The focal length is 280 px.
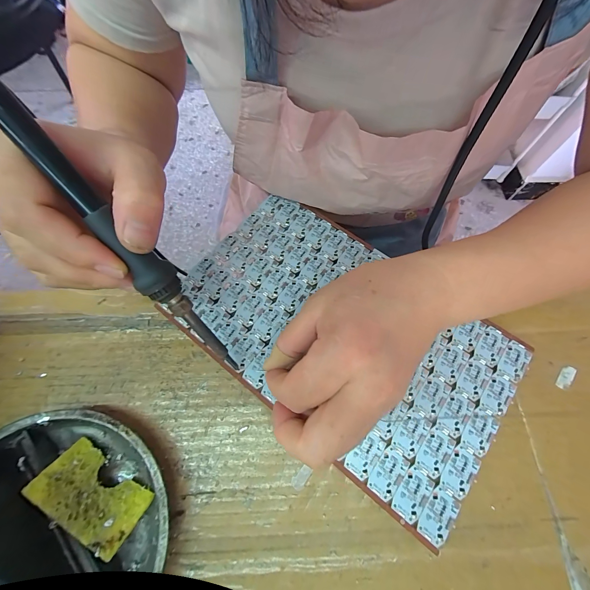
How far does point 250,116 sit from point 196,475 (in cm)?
25.2

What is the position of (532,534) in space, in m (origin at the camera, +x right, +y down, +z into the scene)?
(0.148, 0.149, 0.172)

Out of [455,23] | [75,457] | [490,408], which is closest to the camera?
[455,23]

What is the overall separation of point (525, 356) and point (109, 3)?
409 millimetres

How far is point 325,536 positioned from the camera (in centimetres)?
17.2

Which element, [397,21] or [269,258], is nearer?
[397,21]

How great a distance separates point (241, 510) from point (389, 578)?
9.7 centimetres

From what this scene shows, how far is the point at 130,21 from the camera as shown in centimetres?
21.4

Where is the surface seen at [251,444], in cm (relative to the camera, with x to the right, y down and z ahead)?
(-3.0, 10.3, 19.0)

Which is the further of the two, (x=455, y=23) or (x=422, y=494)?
(x=422, y=494)

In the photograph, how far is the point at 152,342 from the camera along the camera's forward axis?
0.710 feet

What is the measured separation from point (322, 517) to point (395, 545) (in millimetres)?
47

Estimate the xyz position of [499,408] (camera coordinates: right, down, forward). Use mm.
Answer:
(144, 80, 194)

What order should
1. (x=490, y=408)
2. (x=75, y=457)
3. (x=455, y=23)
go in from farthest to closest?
(x=490, y=408)
(x=75, y=457)
(x=455, y=23)

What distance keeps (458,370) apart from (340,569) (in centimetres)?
14.9

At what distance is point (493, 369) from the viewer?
0.671 feet

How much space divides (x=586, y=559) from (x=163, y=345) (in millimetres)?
311

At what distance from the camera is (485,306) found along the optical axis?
0.537 feet

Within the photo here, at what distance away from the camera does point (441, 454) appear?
0.184m

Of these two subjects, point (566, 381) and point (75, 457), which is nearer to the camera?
point (75, 457)

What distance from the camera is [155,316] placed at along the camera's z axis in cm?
22.4

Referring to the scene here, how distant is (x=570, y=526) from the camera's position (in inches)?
6.91

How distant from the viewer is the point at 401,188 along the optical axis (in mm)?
204
